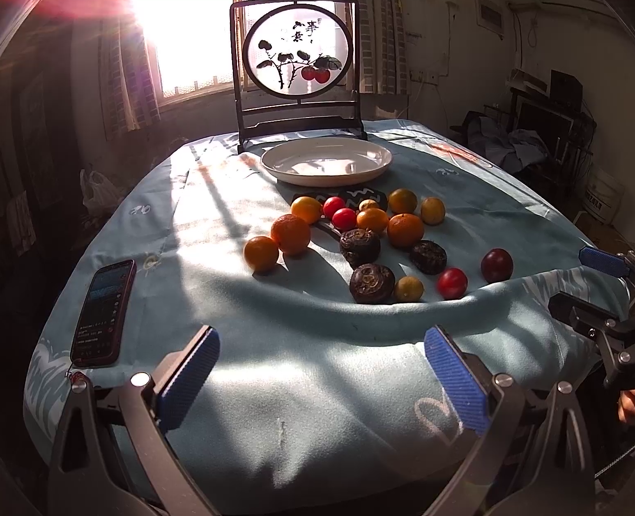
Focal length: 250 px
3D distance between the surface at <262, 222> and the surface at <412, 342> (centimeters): 25
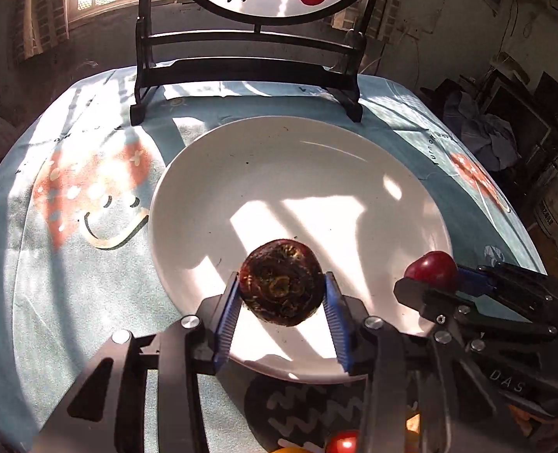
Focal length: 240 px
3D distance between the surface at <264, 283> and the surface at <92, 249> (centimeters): 15
